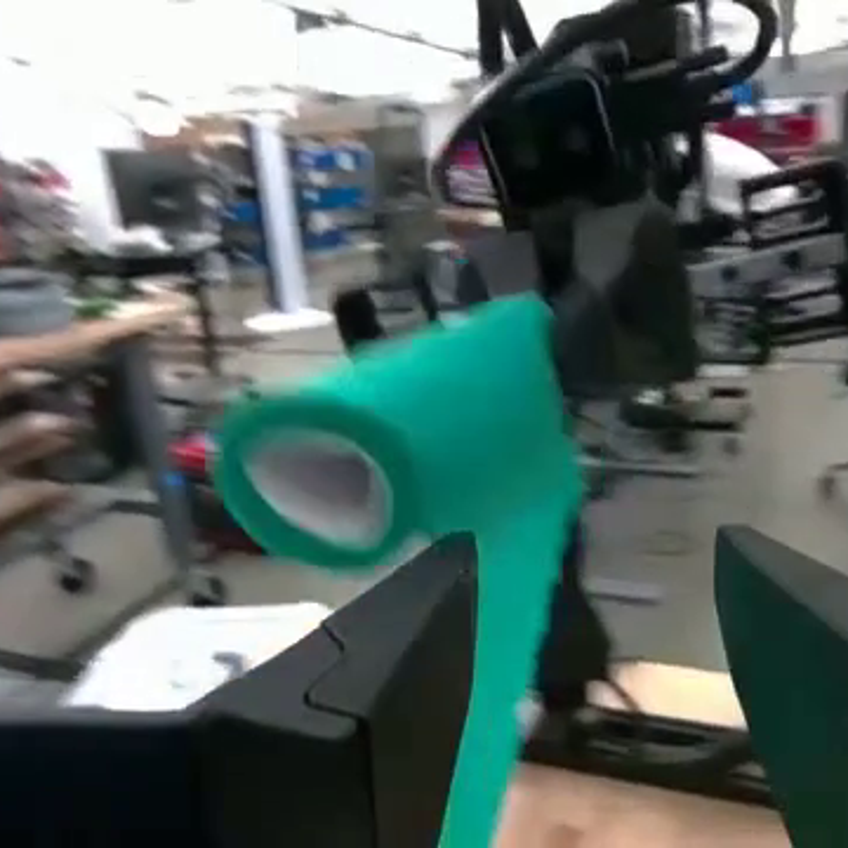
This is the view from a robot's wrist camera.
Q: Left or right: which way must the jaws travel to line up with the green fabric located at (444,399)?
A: Left
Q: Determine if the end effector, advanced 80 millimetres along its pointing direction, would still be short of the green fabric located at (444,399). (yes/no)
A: No
